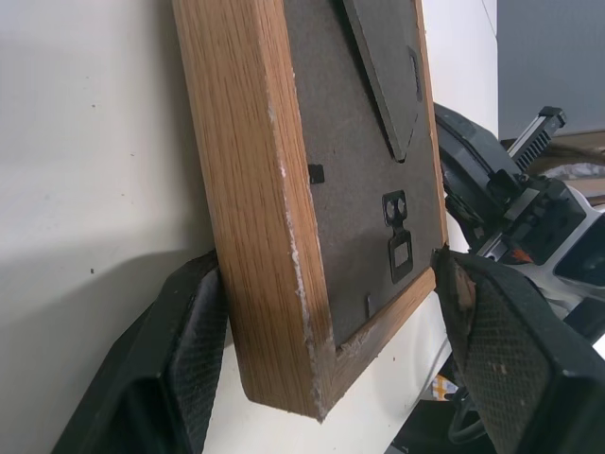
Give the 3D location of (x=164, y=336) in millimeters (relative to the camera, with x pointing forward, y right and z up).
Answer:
(66, -25, -19)

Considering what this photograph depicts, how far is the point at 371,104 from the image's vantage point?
0.119m

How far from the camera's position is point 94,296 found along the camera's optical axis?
2.89 inches

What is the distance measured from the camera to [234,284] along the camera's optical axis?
3.30 inches

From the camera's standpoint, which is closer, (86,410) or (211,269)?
(86,410)

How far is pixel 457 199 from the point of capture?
195mm

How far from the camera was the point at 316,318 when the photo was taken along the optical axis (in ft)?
0.262

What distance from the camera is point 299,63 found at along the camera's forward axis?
8.5cm

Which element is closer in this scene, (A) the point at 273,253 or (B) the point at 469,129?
(A) the point at 273,253

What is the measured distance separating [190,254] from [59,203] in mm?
29

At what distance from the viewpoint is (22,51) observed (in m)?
0.065

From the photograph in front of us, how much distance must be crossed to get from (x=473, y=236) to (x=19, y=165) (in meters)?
0.202

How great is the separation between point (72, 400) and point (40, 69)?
6.2 cm

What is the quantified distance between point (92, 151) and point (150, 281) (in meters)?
0.029

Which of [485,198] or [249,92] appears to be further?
[485,198]

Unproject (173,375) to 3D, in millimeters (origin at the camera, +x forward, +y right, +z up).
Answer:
(62, -22, -25)

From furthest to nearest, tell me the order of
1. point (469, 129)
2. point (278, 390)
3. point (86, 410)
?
1. point (469, 129)
2. point (278, 390)
3. point (86, 410)

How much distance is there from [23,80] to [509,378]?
4.06 inches

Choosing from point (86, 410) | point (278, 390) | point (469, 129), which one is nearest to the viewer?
point (86, 410)

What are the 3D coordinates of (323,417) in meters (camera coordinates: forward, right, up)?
(0.081, 0.005, -0.042)

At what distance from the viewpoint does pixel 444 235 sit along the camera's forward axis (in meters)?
0.176

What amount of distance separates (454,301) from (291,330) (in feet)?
0.130

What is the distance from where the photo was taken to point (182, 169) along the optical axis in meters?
0.088
